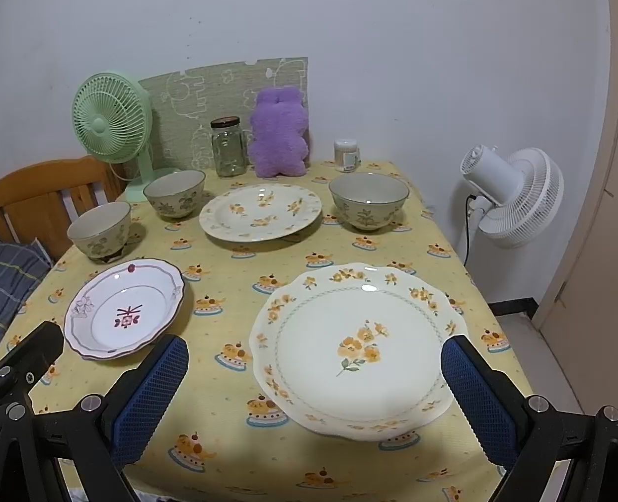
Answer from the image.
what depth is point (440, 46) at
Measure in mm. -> 612 mm.
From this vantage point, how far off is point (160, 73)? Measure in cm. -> 63.5 cm.
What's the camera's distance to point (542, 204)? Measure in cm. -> 53.8 cm.
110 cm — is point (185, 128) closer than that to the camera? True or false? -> True.
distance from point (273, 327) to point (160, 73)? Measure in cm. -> 72.4 cm.
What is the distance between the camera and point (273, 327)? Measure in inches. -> 12.0 in.
